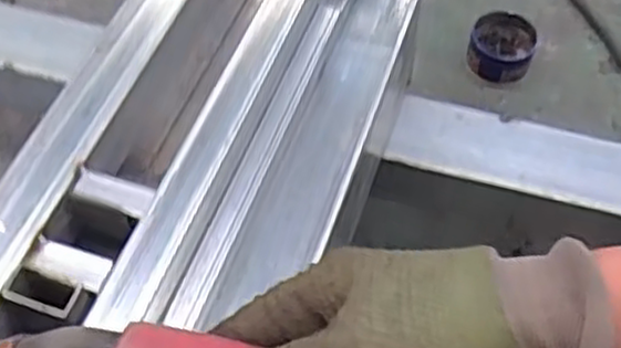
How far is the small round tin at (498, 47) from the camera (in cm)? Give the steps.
Opposite edges: (502, 10), (502, 83)
Actual size: about 9.1 cm
Apparent size = 83 - 10 = 73 px
Focal length: about 810 px
Depth = focal length * actual size / apparent size = 810 * 9.1 / 73 = 101.0 cm
